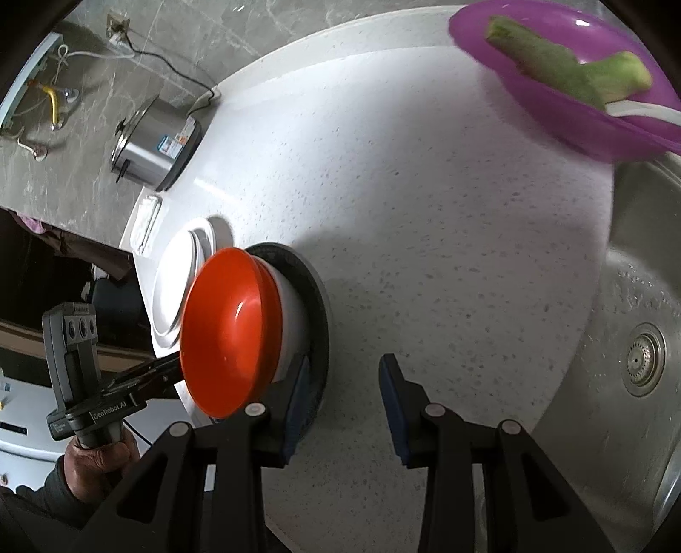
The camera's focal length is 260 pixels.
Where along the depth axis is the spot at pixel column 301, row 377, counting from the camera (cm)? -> That's 10.3 cm.
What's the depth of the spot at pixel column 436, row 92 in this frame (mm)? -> Somewhere near 187 mm.
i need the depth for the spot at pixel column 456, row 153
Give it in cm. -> I'd say 16.9 cm.
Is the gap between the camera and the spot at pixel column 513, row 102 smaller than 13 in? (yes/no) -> Yes
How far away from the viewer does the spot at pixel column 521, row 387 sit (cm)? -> Somewhere near 11.8 cm.
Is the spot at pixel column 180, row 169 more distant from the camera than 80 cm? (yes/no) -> No
